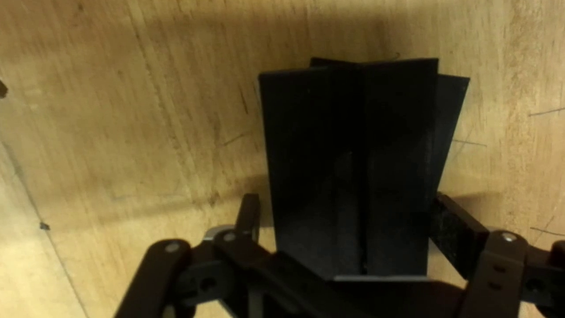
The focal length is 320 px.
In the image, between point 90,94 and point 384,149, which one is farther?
point 90,94

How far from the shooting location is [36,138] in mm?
152

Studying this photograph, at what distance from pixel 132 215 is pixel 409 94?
141mm

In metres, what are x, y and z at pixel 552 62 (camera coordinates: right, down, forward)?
(0.116, -0.042, 0.140)

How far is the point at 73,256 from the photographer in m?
0.172

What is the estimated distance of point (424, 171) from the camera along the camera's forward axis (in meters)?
0.127

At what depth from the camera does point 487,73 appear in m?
0.141

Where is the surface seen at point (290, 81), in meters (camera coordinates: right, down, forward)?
(0.002, -0.029, 0.117)

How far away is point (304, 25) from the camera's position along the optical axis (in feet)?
0.447

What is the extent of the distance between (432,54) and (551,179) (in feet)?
0.283

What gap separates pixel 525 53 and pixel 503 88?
0.016 m

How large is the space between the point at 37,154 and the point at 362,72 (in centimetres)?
15.4

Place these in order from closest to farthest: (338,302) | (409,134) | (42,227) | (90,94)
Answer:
1. (338,302)
2. (409,134)
3. (90,94)
4. (42,227)

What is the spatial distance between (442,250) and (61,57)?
7.47 inches

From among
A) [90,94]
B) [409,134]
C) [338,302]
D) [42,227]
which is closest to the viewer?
[338,302]

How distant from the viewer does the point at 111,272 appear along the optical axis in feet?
0.574

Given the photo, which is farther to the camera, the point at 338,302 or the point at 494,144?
the point at 494,144

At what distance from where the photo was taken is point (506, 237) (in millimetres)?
115

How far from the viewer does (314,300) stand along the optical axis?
7.8 centimetres

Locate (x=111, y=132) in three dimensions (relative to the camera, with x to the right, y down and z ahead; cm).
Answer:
(-8.0, -1.3, 15.1)

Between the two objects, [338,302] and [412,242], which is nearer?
[338,302]

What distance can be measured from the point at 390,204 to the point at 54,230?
0.547 ft

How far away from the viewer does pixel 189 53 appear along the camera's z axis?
5.51 inches
